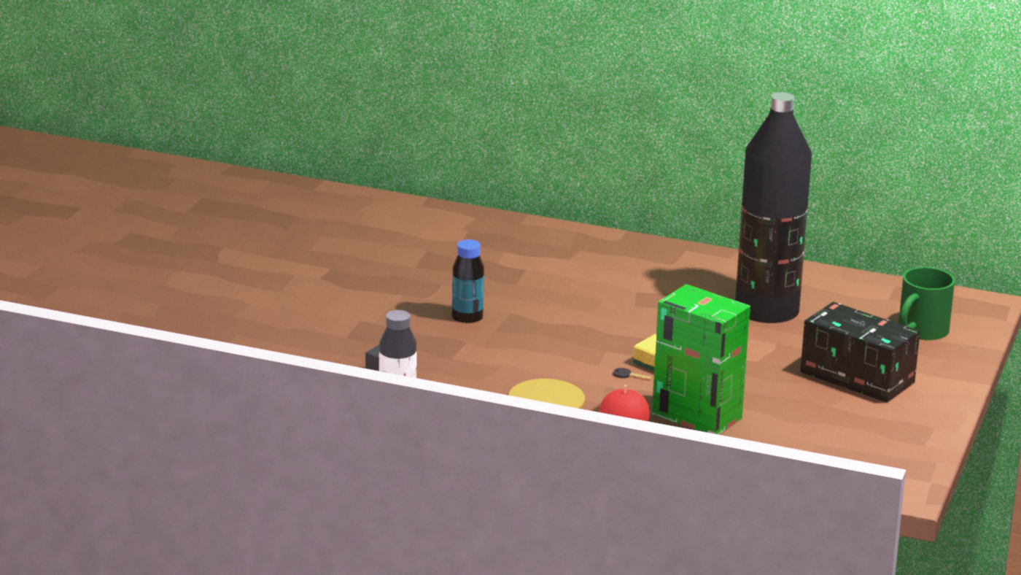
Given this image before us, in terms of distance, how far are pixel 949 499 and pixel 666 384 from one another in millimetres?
377

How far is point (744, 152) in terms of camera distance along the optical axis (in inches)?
154.55

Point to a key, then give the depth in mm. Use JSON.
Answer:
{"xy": [628, 373], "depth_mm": 3588}

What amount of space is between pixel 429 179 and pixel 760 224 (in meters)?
0.632

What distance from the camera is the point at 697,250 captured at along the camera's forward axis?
393.3 centimetres

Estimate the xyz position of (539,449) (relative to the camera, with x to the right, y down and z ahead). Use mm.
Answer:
(31, 174, 2995)

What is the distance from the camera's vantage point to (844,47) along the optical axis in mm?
3810

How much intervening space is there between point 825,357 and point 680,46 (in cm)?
55.7

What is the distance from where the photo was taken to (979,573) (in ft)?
13.399

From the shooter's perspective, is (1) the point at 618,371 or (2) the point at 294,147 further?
(2) the point at 294,147

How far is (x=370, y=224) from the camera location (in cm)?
398.4

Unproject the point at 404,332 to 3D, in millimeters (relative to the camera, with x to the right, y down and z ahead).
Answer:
(-132, 56, 3456)

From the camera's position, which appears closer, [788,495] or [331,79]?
[788,495]

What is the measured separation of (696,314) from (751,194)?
325 millimetres

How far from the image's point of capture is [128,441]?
10.417ft

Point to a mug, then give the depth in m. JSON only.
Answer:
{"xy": [927, 301], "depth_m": 3.677}

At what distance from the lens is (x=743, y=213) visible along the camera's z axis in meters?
3.698

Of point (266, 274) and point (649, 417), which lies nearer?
point (649, 417)

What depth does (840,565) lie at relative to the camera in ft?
9.617
